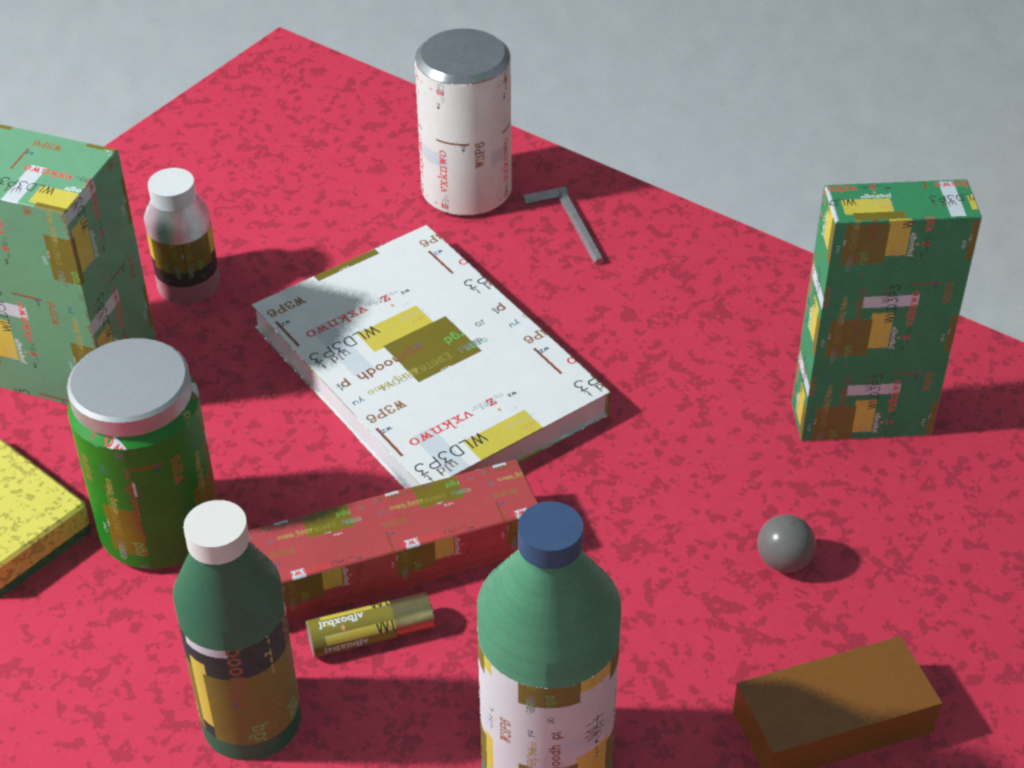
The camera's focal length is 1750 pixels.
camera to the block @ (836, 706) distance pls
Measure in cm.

About 93.0 centimeters.

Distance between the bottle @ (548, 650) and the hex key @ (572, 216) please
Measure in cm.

It comes to 50.6 centimeters.

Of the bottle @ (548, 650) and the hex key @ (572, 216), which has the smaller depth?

the bottle

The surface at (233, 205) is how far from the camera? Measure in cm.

It's about 128.1 centimeters away.

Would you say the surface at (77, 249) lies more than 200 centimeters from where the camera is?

No.

